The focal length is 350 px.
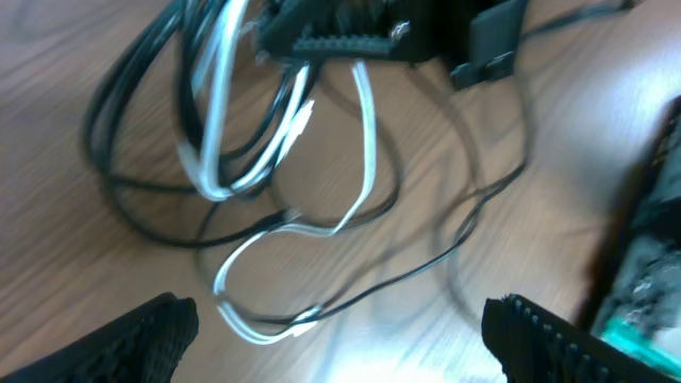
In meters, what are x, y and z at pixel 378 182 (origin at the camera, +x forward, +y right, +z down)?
(0.358, 0.036, -0.010)

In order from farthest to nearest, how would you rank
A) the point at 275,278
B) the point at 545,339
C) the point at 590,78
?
1. the point at 590,78
2. the point at 275,278
3. the point at 545,339

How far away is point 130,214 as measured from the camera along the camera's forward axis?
0.317 metres

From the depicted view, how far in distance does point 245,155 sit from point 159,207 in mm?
94

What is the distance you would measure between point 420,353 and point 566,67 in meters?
0.390

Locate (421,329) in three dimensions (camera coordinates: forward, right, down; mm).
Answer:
(325, 74, 129)

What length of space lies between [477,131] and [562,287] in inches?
7.37

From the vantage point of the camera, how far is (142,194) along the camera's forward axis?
0.323m

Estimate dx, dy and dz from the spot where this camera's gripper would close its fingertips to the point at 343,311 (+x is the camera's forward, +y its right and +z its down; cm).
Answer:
(22.4, 0.1, 7.7)

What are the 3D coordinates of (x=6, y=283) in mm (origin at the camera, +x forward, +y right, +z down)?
(289, -283, 77)

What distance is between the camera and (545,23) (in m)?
0.448

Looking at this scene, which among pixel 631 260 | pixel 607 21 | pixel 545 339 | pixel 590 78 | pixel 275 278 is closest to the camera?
pixel 545 339

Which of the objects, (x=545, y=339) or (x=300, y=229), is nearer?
(x=545, y=339)

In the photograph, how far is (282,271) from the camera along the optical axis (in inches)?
12.67

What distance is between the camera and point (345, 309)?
32.0 centimetres

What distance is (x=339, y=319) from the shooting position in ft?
1.041

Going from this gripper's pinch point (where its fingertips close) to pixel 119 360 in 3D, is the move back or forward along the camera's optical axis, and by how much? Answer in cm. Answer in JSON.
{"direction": "back", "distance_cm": 2.2}

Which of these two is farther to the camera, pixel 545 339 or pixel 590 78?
pixel 590 78

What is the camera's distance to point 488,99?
1.326 feet

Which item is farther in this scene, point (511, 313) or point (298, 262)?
point (298, 262)

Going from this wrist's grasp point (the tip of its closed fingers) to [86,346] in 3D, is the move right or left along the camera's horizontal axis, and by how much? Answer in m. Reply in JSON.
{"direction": "left", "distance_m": 0.048}

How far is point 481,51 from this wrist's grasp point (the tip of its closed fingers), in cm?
11.2

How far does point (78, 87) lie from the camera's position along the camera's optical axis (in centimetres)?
34.2

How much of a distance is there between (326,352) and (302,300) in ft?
0.164

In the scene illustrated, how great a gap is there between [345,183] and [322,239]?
62 millimetres

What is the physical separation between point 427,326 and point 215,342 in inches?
7.58

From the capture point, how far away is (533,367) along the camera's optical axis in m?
0.084
